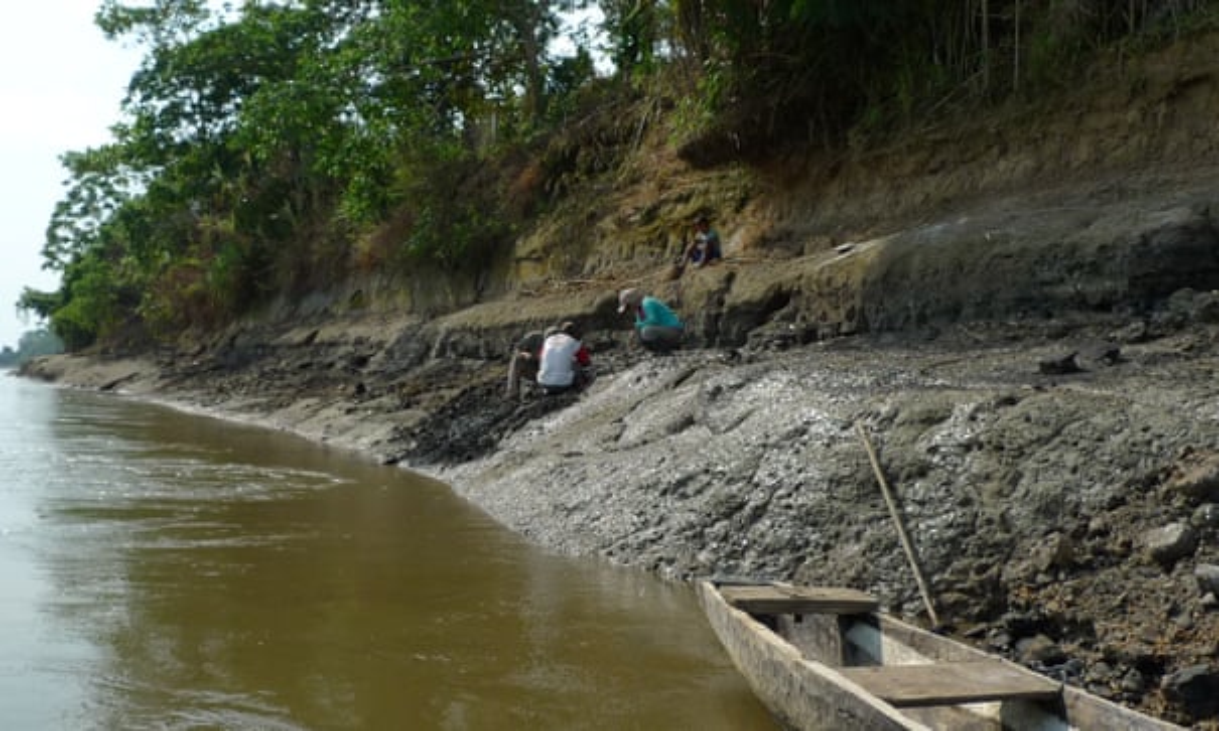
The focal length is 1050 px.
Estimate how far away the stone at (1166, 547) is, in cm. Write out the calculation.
Opposite edges: (1142, 544), (1196, 544)
Physical span: about 25.1 cm
Apparent span = 1196 - 1142 = 54 px
Distance from the camera = focal length * physical span / apparent span = 1050 * 25.1 / 54 = 488.1 cm
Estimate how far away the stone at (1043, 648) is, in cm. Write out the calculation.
Opposite edges: (1014, 652), (1064, 652)
Physical span: about 22.5 cm
Apparent span = 1064 - 1014 = 50 px
Distance from the camera = focal length * physical span / apparent span = 1050 * 22.5 / 50 = 472.5 cm
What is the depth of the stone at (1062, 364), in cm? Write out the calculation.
Opposite edges: (1037, 367), (1078, 362)
Physical span: about 27.9 cm
Apparent span = sqrt((1078 - 1037)^2 + (367 - 362)^2) = 41 px
Distance from the camera = focal length * physical span / apparent span = 1050 * 27.9 / 41 = 714.5 cm
